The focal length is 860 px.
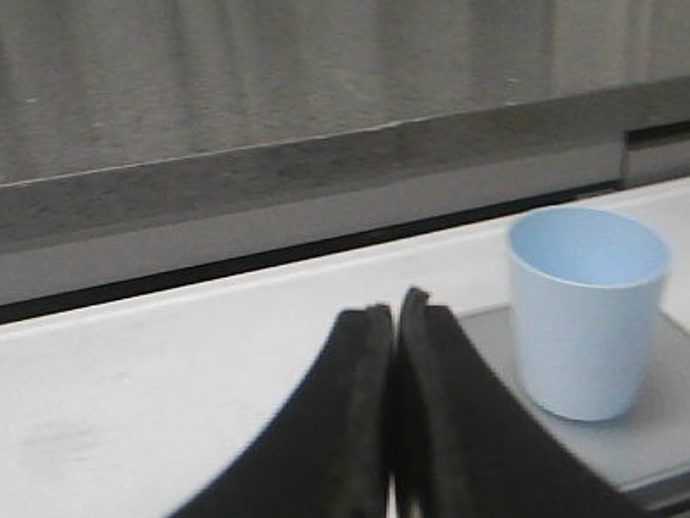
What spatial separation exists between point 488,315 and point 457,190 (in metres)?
0.187

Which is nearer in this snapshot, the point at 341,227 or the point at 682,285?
the point at 682,285

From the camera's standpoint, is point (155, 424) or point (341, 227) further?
point (341, 227)

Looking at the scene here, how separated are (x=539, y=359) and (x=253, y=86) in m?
0.372

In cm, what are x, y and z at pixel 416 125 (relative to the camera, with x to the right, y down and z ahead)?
(5.1, -9.5, 60.7)

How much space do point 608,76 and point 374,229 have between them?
23.4 cm

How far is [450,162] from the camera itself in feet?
2.075

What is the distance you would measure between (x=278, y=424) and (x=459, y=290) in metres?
0.508

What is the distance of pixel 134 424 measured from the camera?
487 millimetres

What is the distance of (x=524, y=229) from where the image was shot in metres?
0.422

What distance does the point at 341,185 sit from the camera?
2.033ft

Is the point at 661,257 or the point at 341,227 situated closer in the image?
the point at 661,257

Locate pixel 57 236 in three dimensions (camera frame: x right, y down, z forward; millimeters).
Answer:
(-184, -16, 568)

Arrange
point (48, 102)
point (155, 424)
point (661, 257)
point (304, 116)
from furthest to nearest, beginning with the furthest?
point (48, 102), point (304, 116), point (155, 424), point (661, 257)

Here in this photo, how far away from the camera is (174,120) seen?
2.035ft

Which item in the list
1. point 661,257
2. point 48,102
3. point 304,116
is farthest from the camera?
point 48,102

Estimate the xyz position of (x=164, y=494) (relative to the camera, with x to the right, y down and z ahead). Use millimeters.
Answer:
(-87, 113, 441)

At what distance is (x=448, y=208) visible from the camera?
0.669m

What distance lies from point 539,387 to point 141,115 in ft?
1.186

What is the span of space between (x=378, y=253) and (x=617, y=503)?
566 millimetres

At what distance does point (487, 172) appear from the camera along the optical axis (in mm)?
668

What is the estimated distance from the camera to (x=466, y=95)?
2.134 feet

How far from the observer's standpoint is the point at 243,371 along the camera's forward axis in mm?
523
